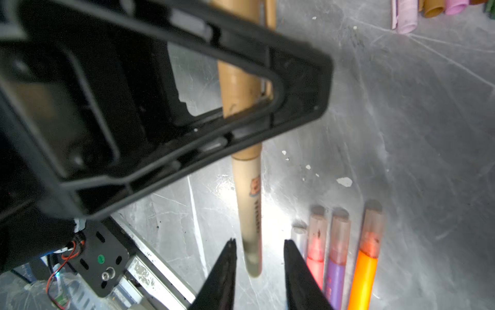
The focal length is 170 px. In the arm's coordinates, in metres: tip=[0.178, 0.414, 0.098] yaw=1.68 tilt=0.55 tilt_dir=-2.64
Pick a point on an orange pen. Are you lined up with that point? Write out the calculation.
Orange pen: at (373, 225)
Where the gripper would land: (275, 205)
Error right in the image ~ 0.087 m
Error up in the image ~ -0.011 m
Image right, in the arm's axes = (cos(yaw), sin(yaw)) = (cos(1.68), sin(1.68)) = (-0.109, 0.994)
Image up, in the arm's axes = (-sin(yaw), cos(yaw)) = (-0.994, -0.109)
Move = error right * image right + error up * image up = 0.087 * (-0.109, 0.994) + (-0.011) * (-0.994, -0.109) = (0.001, 0.088) m
Goal = tip + move = (0.178, 0.414) + (0.001, 0.088) = (0.179, 0.502) m
Distance to move = sqrt(0.001**2 + 0.088**2) = 0.088 m
Lined up (within 0.02 m)? 0.088 >= 0.02, so no
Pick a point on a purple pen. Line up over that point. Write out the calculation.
Purple pen: at (341, 224)
Where the gripper would land: (275, 205)
Error right in the image ~ 0.059 m
Error up in the image ~ -0.010 m
Image right, in the arm's axes = (cos(yaw), sin(yaw)) = (cos(1.68), sin(1.68)) = (-0.109, 0.994)
Image up, in the arm's axes = (-sin(yaw), cos(yaw)) = (-0.994, -0.109)
Move = error right * image right + error up * image up = 0.059 * (-0.109, 0.994) + (-0.010) * (-0.994, -0.109) = (0.004, 0.060) m
Goal = tip + move = (0.178, 0.414) + (0.004, 0.060) = (0.182, 0.474) m
Distance to move = sqrt(0.004**2 + 0.060**2) = 0.060 m
Lined up to begin with (within 0.02 m)? 0.060 >= 0.02, so no
